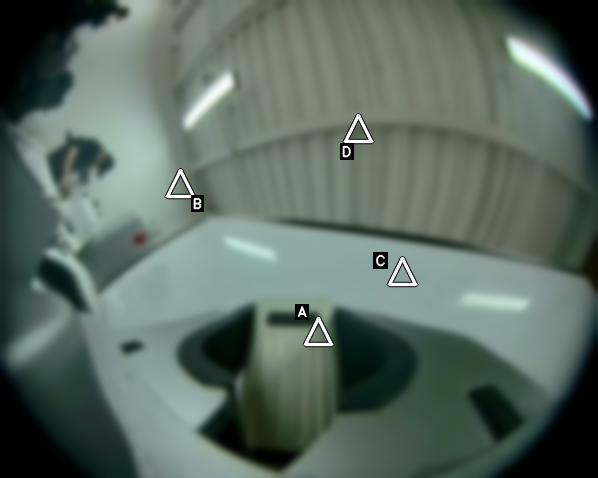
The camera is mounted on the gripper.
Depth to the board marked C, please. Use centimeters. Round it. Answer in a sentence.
Along the camera's viewing axis, the board marked C is 12 cm out.

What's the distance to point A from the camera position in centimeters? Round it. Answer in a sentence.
The photo places point A at a depth of 8 cm.

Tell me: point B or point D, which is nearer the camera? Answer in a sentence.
Looking at point B and point D, what sits nearer the lens is point D.

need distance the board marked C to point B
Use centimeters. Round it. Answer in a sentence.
In the real scene, the board marked C and point B are separated by 303 cm, point to point.

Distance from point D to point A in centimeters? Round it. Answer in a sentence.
The Euclidean distance from point A to point D measures 140 cm.

